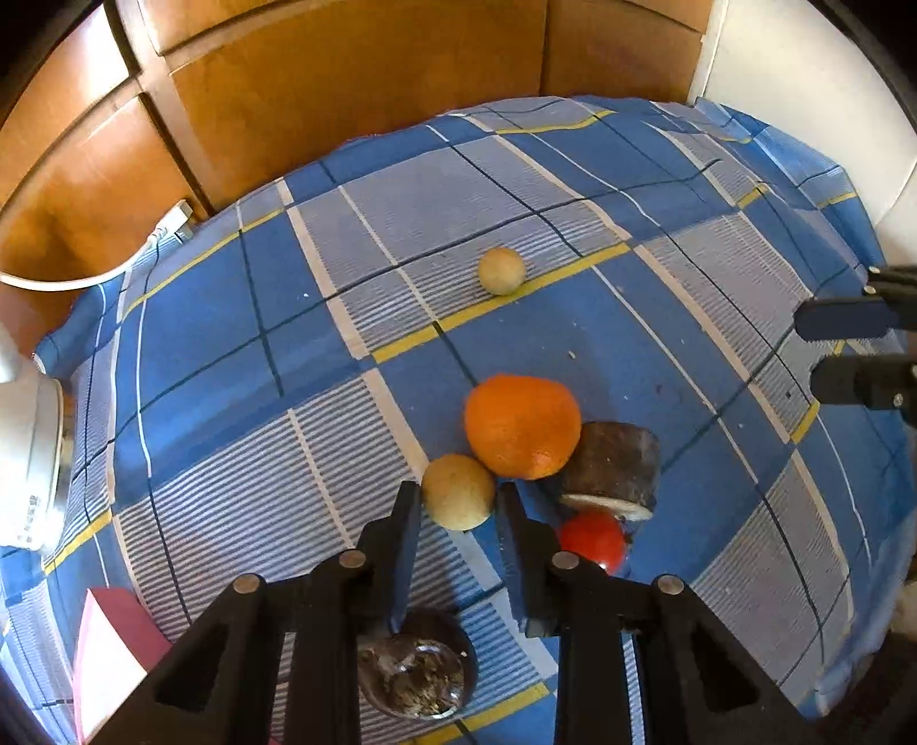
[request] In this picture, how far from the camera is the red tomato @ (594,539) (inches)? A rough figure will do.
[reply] ~4 in.
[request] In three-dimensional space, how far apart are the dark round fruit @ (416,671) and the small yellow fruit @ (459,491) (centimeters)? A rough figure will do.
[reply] ~6 cm.
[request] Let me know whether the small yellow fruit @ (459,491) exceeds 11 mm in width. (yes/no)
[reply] Yes.
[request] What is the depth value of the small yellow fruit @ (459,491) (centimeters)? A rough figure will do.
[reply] ~11 cm.
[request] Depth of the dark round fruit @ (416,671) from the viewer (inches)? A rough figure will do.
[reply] ~3 in.
